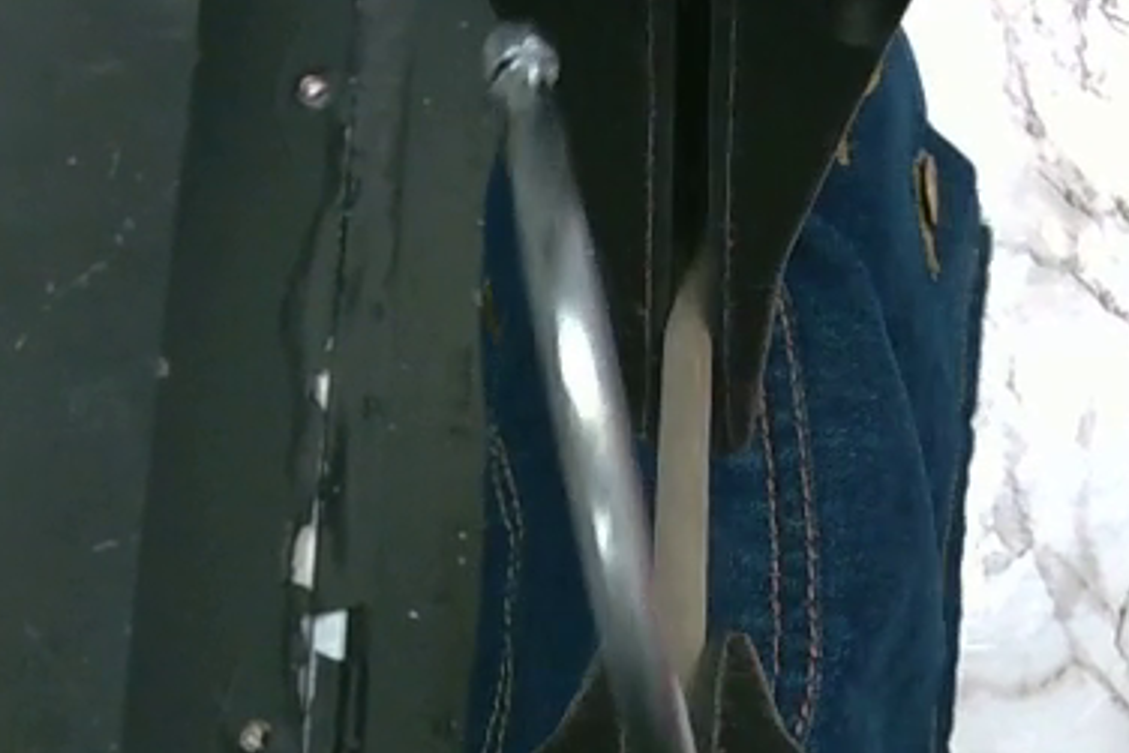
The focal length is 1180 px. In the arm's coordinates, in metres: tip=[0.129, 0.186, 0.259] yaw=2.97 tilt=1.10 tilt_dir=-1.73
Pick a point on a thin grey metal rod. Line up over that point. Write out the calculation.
Thin grey metal rod: pixel (671, 724)
Spot straight below the gripper: (733, 736)
Gap right in the image ≈ 0.002 m
Gap up in the image ≈ -0.010 m
Image right, in the arm's axes = (cos(yaw), sin(yaw)) = (cos(2.97), sin(2.97)) = (-0.985, 0.171)
Image up, in the arm's axes = (-sin(yaw), cos(yaw)) = (-0.171, -0.985)
Move = gap right × image right + gap up × image up = 0.002 × (-0.985, 0.171) + (-0.010) × (-0.171, -0.985) = (0.000, 0.010) m
Target = tip + move = (0.129, 0.186) + (0.000, 0.010) = (0.129, 0.196) m
Distance to move = √(0.000² + 0.010²) = 0.010 m
Lined up already (within 0.02 m)? 0.010 < 0.02, so yes
